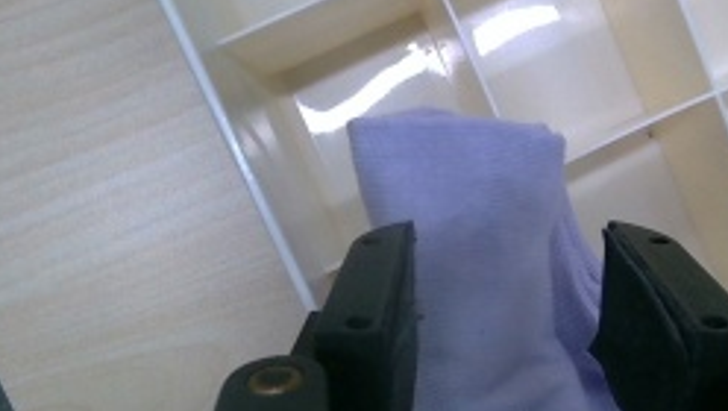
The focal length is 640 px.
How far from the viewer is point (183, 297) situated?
0.724 ft

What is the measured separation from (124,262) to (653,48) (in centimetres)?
18.2

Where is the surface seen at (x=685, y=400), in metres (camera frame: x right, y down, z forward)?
(0.038, 0.023, 0.070)

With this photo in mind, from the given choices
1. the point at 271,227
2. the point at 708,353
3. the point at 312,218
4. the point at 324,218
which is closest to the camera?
the point at 708,353

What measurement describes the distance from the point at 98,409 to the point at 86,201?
2.75 inches

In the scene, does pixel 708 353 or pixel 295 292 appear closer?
pixel 708 353

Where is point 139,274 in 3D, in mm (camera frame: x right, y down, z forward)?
(-73, 23, 221)

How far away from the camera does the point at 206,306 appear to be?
0.220 meters

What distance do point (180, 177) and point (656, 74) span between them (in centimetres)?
15.6

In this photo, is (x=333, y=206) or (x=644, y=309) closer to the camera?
(x=644, y=309)

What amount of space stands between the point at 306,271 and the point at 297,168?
6.1 cm

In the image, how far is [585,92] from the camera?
0.209 metres

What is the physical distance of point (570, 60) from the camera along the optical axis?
0.209 meters

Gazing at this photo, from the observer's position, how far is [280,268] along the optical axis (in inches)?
8.60

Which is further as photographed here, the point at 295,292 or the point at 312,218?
the point at 295,292

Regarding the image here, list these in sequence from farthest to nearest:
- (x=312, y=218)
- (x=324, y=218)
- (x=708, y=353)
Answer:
1. (x=324, y=218)
2. (x=312, y=218)
3. (x=708, y=353)

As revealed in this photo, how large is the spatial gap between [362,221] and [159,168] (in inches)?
2.69

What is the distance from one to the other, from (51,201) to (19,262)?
0.023m

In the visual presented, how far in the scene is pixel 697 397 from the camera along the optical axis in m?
0.070

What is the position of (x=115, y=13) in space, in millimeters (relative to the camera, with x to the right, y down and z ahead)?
(-78, -61, 220)

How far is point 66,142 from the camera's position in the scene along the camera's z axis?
0.222 metres

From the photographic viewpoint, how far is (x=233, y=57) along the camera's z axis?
0.179 metres

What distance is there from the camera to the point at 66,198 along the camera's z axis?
222 millimetres
